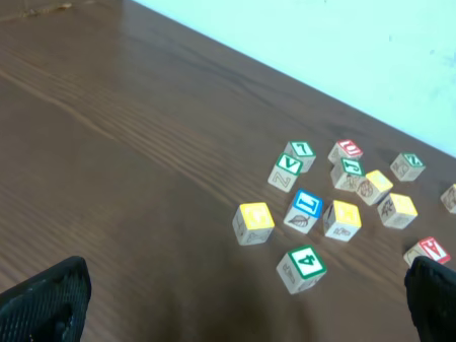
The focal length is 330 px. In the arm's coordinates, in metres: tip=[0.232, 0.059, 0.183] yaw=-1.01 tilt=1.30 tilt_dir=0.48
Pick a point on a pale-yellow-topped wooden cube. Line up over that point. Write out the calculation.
Pale-yellow-topped wooden cube: pixel (375, 186)
Where the gripper would land: below the image
Error right in the image ≈ 0.218 m
Error up in the image ≈ 0.238 m
Image right, in the arm's axes = (cos(yaw), sin(yaw)) = (cos(-1.01), sin(-1.01)) = (0.532, -0.847)
Image up, in the arm's axes = (-sin(yaw), cos(yaw)) = (0.847, 0.532)
Move = error right · image right + error up · image up = 0.218 · (0.532, -0.847) + 0.238 · (0.847, 0.532) = (0.318, -0.058) m
Goal = tip + move = (0.232, 0.059) + (0.318, -0.058) = (0.550, 0.001) m
Length of the move = √(0.318² + (-0.058)²) = 0.323 m
Lined up already (within 0.02 m)? 0.323 ≥ 0.02, so no
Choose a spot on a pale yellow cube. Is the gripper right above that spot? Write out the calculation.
Pale yellow cube: pixel (397, 210)
Where the gripper would land: below the image
Error right in the image ≈ 0.238 m
Error up in the image ≈ 0.204 m
Image right, in the arm's axes = (cos(yaw), sin(yaw)) = (cos(-1.01), sin(-1.01)) = (0.532, -0.847)
Image up, in the arm's axes = (-sin(yaw), cos(yaw)) = (0.847, 0.532)
Move = error right · image right + error up · image up = 0.238 · (0.532, -0.847) + 0.204 · (0.847, 0.532) = (0.299, -0.093) m
Goal = tip + move = (0.232, 0.059) + (0.299, -0.093) = (0.531, -0.034) m
Length of the move = √(0.299² + (-0.093)²) = 0.313 m
Lined up (within 0.02 m)? 0.313 ≥ 0.02, so no
